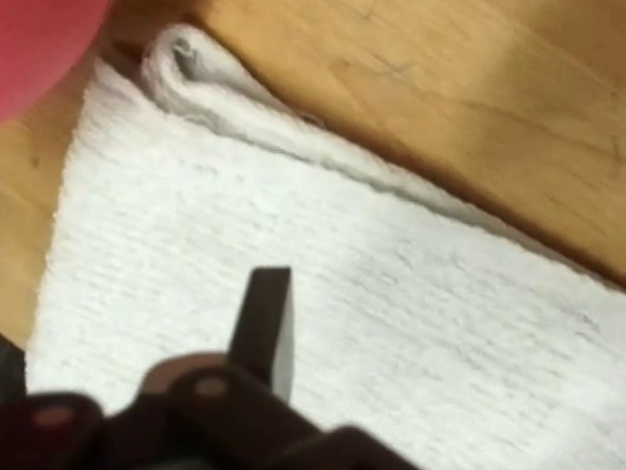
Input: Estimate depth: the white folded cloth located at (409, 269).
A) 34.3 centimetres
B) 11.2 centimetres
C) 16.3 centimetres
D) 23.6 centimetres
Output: D
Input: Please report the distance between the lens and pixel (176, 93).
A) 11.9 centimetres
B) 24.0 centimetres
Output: B
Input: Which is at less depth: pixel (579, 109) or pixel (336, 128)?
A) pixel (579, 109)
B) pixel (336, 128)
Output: A
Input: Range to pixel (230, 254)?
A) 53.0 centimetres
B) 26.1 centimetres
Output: B
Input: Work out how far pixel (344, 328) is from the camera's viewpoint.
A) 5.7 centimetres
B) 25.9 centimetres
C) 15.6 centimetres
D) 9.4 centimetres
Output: B
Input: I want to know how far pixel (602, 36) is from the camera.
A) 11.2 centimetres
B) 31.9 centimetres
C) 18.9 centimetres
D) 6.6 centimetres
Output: C
